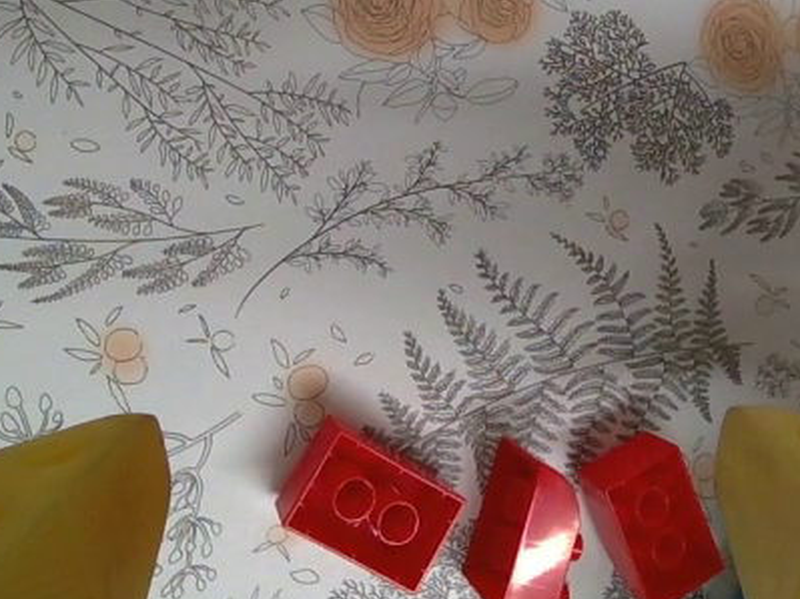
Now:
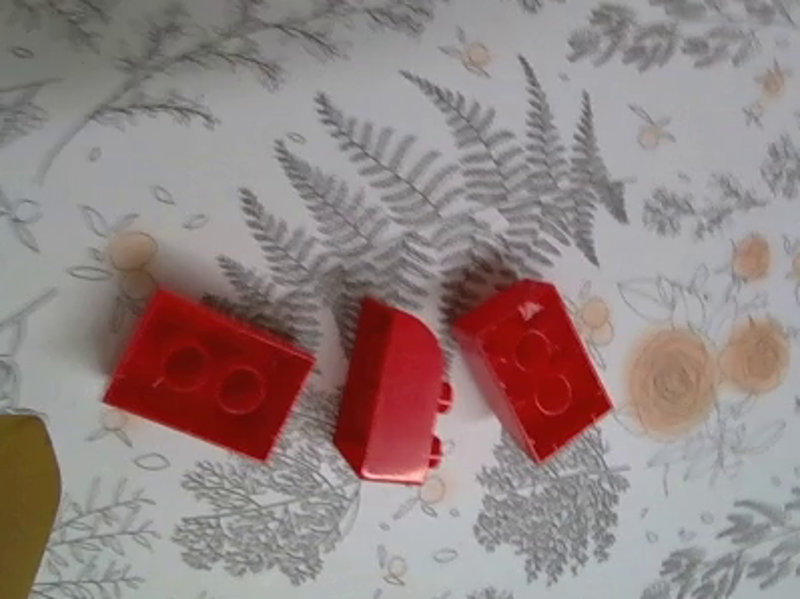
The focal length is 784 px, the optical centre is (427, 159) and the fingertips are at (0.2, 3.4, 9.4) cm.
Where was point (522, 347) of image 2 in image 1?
[644, 501]
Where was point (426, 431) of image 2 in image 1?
[559, 578]
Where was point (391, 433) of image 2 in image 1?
[530, 578]
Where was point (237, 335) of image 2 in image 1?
[398, 472]
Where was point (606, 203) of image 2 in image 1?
[722, 363]
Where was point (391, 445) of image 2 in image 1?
[529, 589]
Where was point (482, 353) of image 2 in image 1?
[606, 502]
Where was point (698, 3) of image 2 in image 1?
out of view
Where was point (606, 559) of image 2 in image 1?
out of view
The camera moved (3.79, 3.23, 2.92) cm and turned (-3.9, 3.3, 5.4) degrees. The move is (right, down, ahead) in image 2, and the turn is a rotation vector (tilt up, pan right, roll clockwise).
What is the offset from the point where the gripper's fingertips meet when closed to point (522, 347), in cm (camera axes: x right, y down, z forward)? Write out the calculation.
Same point in image 1: (644, 501)
Lens distortion: small
Without the rotation = (644, 501) rotated by (3.9, -3.3, -5.4) degrees = (619, 416)
Disparity in x = 619 - 522 = 97 px
Pixels from centre = 619 - 427 = 192 px
Depth = (focal length * move right - pixels from centre * move ahead) / disparity = (784 * 3.79 - 192 * 2.92) / 97 = (2971.36 - 560.64) / 97 = 2410.72 / 97 = 24.9 cm
Right of the camera = (x - centre x) * depth / focal length = (522 - 427) * 24.9 / 784 = 3.0 cm
Down from the camera = (y - centre y) * depth / focal length = (347 - 159) * 24.9 / 784 = 6.0 cm
Offset = (right, down, depth) - fingertips = (3.0, 6.0, 24.9) - (0.2, 3.4, 9.4) = (2.8, 2.6, 15.5) cm
Between the fingers? no
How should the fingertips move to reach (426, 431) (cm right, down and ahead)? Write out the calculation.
Same point in image 1: (559, 578)
Lens distortion: small
Without the rotation = (559, 578) rotated by (3.9, -3.3, -5.4) degrees = (544, 497)
Disparity in x = 544 - 426 = 118 px
Pixels from centre = 544 - 427 = 117 px
Depth = (focal length * move right - pixels from centre * move ahead) / disparity = (784 * 3.79 - 117 * 2.92) / 118 = (2971.36 - 341.64) / 118 = 2629.72 / 118 = 22.3 cm
Right of the camera = (x - centre x) * depth / focal length = (426 - 427) * 22.3 / 784 = 0.0 cm
Down from the camera = (y - centre y) * depth / focal length = (431 - 159) * 22.3 / 784 = 7.7 cm
Offset = (right, down, depth) - fingertips = (0.0, 7.7, 22.3) - (0.2, 3.4, 9.4) = (-0.2, 4.3, 12.9) cm
Between the fingers? no
